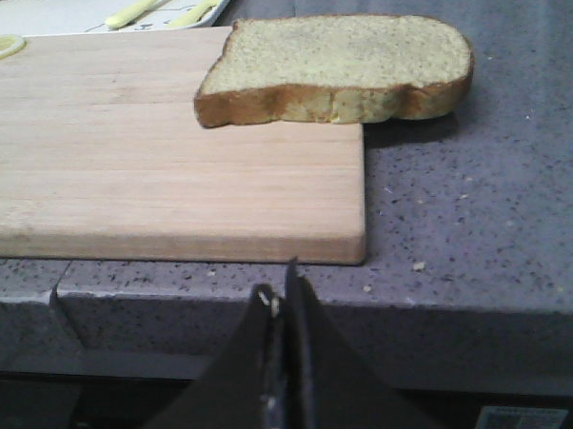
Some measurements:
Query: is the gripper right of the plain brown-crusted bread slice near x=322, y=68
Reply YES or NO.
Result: NO
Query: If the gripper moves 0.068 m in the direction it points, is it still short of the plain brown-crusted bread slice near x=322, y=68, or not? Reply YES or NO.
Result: YES
